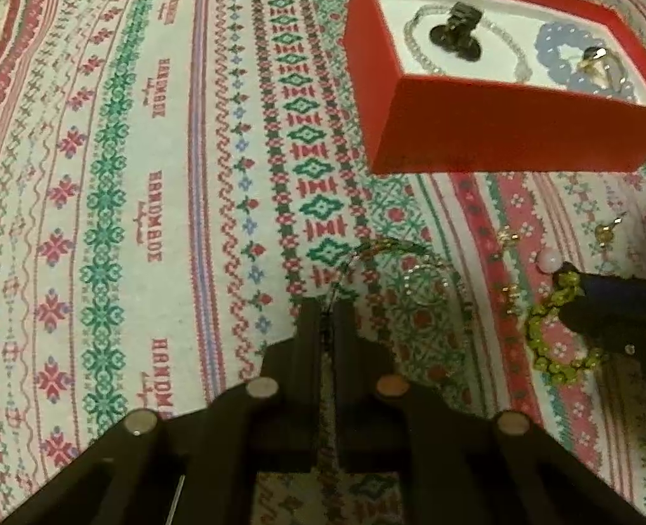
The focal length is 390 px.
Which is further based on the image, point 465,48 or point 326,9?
point 326,9

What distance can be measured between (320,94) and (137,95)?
9.2 cm

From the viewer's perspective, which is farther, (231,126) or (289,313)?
(231,126)

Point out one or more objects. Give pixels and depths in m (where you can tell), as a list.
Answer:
- green bead bracelet (557, 329)
- thin dark beaded necklace (386, 245)
- red box (506, 129): 0.138 m
- patterned cloth (119, 195): 0.150 m

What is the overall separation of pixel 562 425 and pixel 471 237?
0.093 m

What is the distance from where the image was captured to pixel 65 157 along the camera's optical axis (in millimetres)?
155

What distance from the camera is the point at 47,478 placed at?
0.363ft

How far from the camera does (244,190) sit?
0.503ft

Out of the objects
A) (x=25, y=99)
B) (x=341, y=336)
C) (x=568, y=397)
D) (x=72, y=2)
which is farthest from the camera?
(x=72, y=2)

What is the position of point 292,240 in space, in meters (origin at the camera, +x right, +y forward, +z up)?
(-0.011, 0.149, 0.008)

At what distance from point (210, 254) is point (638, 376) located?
7.99 inches

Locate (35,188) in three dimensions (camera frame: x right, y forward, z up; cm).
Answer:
(-14.1, 15.1, 3.1)

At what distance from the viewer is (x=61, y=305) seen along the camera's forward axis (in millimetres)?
133

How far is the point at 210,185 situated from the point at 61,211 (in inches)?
2.86

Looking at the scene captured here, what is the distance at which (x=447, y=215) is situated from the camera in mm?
159

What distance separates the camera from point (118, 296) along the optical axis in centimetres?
13.7

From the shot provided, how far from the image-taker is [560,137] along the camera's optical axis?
0.472 feet

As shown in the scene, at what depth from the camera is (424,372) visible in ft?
0.449
